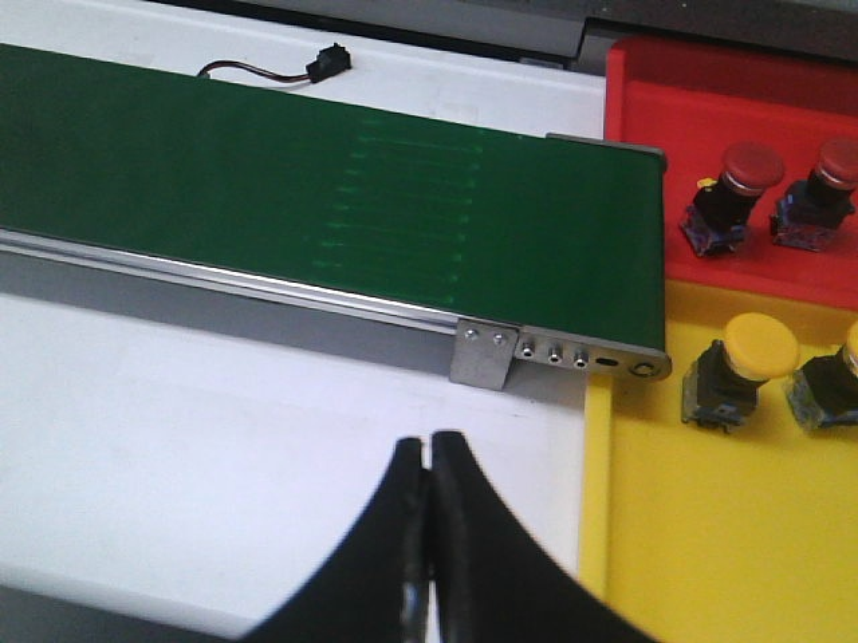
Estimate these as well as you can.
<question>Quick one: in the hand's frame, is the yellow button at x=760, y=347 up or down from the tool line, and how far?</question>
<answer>You'd move 7 cm down.</answer>
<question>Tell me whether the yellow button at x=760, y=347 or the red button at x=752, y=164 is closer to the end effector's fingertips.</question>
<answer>Go with the yellow button.</answer>
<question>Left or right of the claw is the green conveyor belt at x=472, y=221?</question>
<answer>Pretty sure it's right.</answer>
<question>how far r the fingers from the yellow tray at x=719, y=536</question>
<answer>roughly 30 cm</answer>
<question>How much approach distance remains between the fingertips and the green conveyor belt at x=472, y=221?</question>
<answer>28 cm along the approach axis.</answer>
